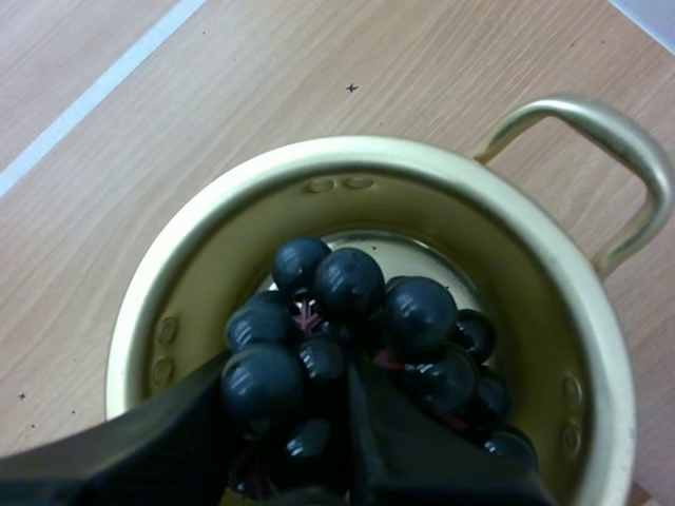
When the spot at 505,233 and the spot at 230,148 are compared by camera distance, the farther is the spot at 230,148.
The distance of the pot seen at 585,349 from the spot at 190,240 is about 0.13 meters.
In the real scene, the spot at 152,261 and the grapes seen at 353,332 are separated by 0.07 meters, point to point.
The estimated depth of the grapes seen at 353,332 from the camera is 0.12 meters.
